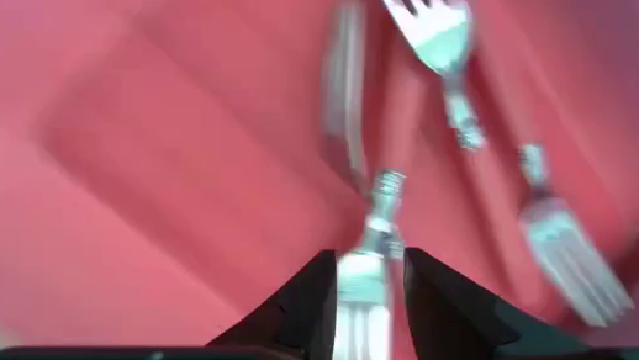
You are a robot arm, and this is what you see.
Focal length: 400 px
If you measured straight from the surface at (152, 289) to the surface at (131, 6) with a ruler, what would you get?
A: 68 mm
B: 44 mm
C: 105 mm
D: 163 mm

C: 105 mm

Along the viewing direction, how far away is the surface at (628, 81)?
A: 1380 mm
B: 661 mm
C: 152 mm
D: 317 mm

C: 152 mm

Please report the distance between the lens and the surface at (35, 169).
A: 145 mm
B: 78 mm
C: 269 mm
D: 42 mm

A: 145 mm

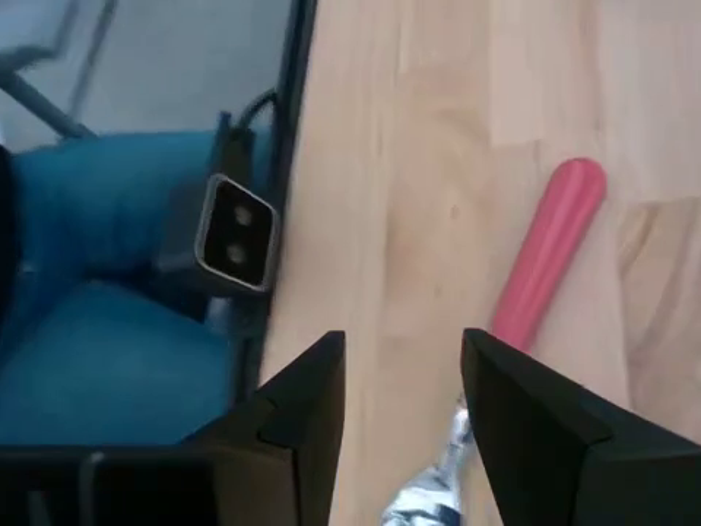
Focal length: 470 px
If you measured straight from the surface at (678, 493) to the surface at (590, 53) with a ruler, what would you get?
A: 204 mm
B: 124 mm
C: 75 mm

A: 204 mm

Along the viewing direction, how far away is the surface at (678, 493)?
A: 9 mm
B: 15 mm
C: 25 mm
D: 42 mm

D: 42 mm

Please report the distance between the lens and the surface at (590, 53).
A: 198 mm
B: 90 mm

A: 198 mm

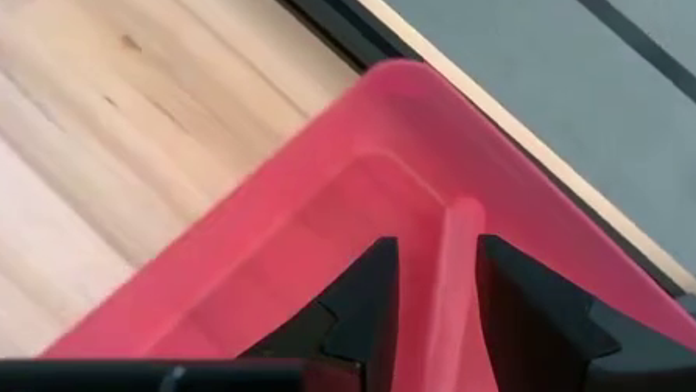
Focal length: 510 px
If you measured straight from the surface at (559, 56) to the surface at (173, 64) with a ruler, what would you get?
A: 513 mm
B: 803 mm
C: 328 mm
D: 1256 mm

D: 1256 mm

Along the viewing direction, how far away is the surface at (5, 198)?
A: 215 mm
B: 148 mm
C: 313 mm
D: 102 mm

A: 215 mm

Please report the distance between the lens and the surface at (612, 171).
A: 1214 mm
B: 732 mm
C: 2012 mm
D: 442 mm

A: 1214 mm

